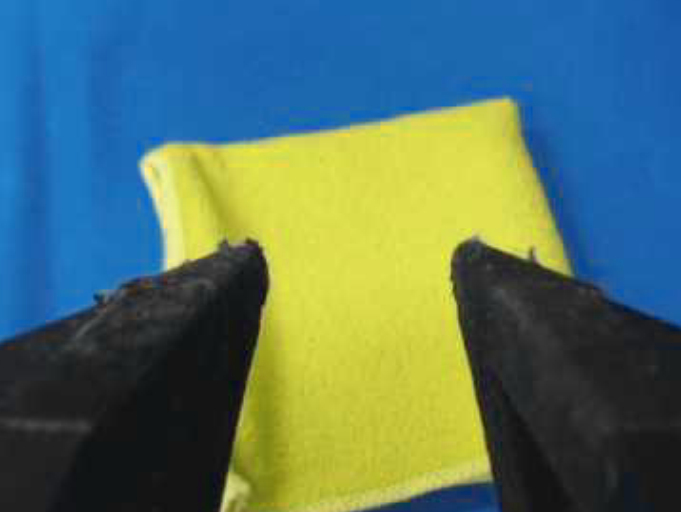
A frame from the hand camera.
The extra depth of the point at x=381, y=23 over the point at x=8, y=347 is 408 mm.
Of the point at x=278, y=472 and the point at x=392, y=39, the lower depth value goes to the point at x=278, y=472.
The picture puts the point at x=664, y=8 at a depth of 511 mm.
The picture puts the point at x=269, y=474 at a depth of 373 mm.
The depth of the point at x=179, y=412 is 116 mm.
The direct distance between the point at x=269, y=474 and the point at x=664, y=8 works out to 269 mm.
